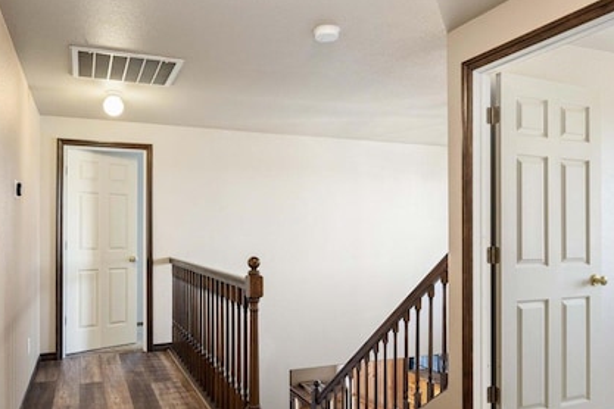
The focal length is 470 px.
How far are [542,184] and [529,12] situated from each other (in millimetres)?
892

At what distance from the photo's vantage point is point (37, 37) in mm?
2484

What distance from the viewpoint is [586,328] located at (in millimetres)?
2768

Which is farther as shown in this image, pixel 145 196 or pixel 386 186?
pixel 386 186

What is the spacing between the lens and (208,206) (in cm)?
478

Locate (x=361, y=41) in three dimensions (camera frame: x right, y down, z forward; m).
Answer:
(0.30, -0.92, 2.78)

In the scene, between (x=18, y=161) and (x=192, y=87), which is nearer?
(x=18, y=161)

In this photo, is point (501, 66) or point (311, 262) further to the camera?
point (311, 262)

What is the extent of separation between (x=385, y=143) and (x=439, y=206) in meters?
1.13

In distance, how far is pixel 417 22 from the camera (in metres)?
2.58

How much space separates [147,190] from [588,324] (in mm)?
3670

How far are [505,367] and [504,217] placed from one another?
30.5 inches

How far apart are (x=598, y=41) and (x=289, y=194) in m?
3.05

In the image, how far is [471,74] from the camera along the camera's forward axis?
2567mm

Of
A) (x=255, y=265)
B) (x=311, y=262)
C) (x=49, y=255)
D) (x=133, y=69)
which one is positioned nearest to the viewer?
(x=255, y=265)

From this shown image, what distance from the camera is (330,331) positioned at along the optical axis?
5.29 m

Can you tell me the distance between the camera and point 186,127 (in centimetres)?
473

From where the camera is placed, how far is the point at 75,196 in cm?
429

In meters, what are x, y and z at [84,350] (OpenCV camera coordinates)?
(-2.15, 1.42, 4.22)

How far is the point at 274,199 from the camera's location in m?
5.14

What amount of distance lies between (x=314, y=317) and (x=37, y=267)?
292 cm

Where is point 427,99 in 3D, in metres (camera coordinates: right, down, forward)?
(0.96, -0.85, 4.01)

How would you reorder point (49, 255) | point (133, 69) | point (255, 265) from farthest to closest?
point (49, 255) > point (133, 69) > point (255, 265)
